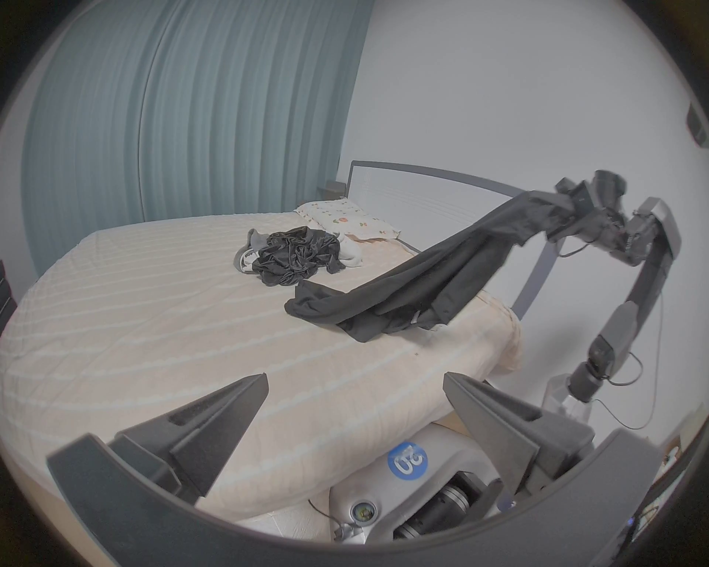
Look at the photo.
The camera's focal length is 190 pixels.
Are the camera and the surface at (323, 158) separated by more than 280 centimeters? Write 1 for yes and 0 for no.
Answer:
0
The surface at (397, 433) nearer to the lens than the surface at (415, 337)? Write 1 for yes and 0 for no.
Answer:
1
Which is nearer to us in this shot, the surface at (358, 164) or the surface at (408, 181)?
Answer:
The surface at (408, 181)
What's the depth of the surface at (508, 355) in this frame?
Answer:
60.7 centimeters
